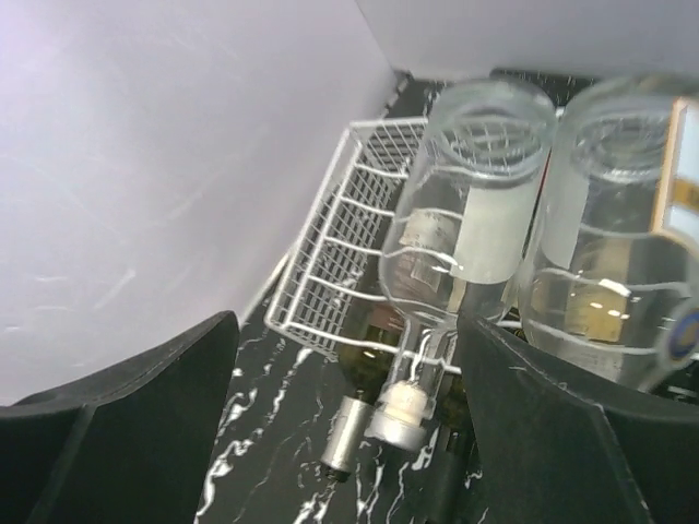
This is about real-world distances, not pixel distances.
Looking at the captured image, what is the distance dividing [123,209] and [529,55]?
1.578 feet

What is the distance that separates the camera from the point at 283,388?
0.487m

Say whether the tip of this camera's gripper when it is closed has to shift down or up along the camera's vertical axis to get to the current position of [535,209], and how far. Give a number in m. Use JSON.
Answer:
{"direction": "up", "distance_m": 0.060}

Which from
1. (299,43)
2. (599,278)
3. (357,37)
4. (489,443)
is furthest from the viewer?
(357,37)

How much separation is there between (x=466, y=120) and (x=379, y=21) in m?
0.359

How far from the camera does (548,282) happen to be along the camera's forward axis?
27.8cm

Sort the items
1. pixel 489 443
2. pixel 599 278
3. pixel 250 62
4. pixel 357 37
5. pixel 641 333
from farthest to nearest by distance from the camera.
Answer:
pixel 357 37, pixel 250 62, pixel 599 278, pixel 641 333, pixel 489 443

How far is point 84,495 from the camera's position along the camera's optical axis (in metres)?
0.065

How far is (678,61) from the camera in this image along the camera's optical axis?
0.391 meters

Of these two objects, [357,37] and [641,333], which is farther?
[357,37]

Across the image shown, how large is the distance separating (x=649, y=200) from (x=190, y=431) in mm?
278

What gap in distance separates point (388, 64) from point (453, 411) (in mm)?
524

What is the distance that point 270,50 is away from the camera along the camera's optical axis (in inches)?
20.06

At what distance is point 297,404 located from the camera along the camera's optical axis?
1.539 feet

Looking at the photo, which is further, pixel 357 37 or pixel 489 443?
pixel 357 37

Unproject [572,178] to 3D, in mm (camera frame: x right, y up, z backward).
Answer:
(148, 58, -282)

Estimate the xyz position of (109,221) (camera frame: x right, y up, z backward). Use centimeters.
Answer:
(-25.6, 4.8, -45.3)

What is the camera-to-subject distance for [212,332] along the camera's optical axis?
124mm

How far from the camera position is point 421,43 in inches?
22.29

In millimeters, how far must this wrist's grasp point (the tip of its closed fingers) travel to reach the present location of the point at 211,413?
52

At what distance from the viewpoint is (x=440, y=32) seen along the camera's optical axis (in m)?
0.529

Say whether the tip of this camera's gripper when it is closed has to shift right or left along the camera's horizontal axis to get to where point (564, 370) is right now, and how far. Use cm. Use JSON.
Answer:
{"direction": "right", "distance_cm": 4.8}

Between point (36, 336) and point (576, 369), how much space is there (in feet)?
1.698

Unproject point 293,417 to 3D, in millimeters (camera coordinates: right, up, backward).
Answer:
(-62, -165, -465)

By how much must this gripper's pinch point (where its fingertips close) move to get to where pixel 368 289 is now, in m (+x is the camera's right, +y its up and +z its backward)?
(0.019, -0.002, -0.248)

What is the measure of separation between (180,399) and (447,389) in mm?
268
